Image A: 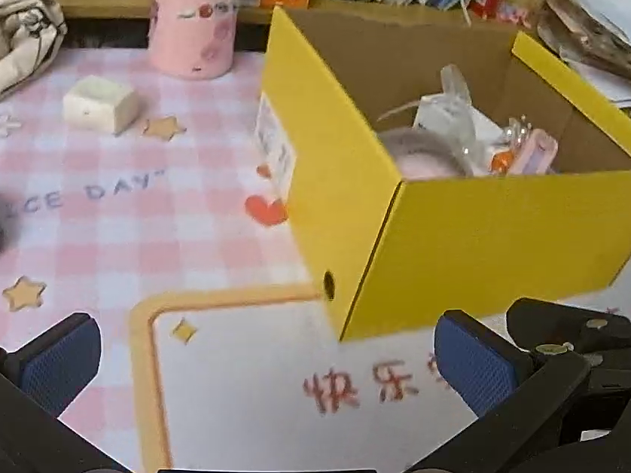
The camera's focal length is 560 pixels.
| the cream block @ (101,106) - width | 6 cm |
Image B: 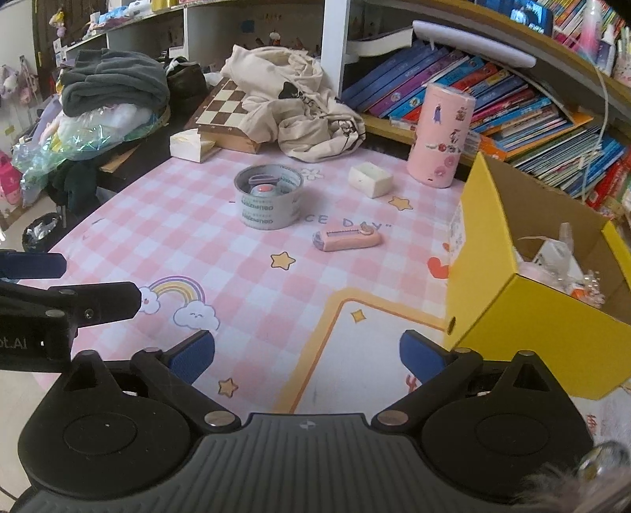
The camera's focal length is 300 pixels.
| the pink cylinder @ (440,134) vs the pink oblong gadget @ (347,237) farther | The pink cylinder |
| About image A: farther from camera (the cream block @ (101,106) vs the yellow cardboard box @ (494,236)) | The cream block |
